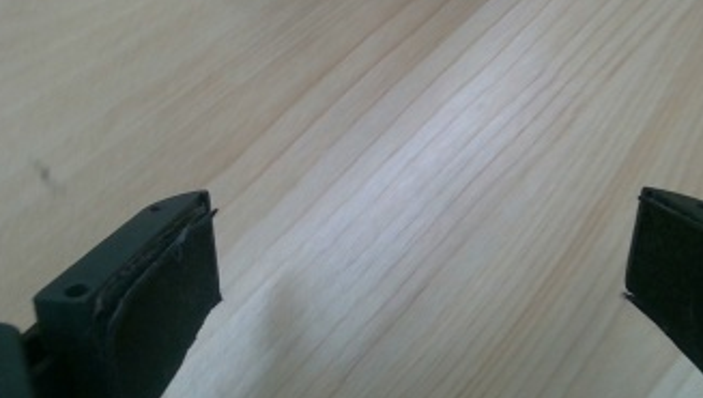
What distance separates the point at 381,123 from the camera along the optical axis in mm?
161

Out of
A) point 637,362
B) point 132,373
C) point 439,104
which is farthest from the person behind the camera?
point 439,104

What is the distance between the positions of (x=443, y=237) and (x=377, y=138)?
1.59 inches

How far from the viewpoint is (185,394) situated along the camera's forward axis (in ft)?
0.445

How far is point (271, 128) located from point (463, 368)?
98 millimetres

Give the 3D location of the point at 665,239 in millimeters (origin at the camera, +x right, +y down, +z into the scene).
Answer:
(58, 8, 84)

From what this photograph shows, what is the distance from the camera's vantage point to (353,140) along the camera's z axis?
6.26 inches

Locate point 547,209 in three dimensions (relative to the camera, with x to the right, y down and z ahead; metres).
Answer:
(0.064, 0.003, 0.149)

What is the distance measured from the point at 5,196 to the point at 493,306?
6.29 inches

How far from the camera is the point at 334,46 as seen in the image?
0.562 ft

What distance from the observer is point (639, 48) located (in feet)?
0.550

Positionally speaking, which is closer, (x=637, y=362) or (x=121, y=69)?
(x=637, y=362)

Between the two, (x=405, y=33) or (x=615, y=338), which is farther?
(x=405, y=33)

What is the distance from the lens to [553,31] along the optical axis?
0.562ft

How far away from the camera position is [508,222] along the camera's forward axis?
14.8cm

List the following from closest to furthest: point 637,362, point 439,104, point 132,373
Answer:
point 132,373 < point 637,362 < point 439,104

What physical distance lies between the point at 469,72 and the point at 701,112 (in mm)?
84

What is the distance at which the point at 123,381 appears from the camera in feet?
0.214

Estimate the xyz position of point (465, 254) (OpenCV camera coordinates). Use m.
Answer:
(0.036, 0.017, 0.146)

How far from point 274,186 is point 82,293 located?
0.307 feet

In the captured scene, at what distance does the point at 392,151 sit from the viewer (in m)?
0.157

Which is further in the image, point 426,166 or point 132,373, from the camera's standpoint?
point 426,166

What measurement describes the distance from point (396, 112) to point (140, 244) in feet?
0.353
